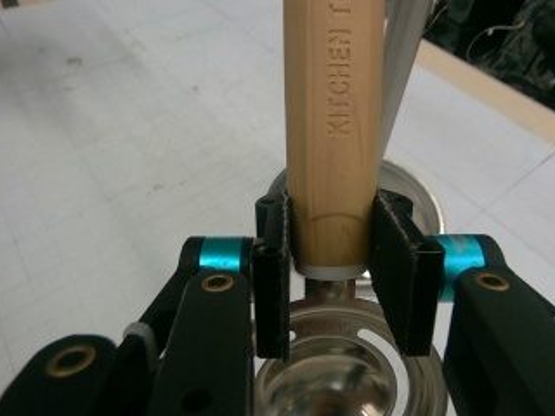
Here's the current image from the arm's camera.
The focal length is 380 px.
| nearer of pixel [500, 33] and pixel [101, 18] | Pixel [101, 18]. |
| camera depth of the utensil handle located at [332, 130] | 0.091 meters. |
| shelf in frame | Nope. |
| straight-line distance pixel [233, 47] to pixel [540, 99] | 1.445 meters. |
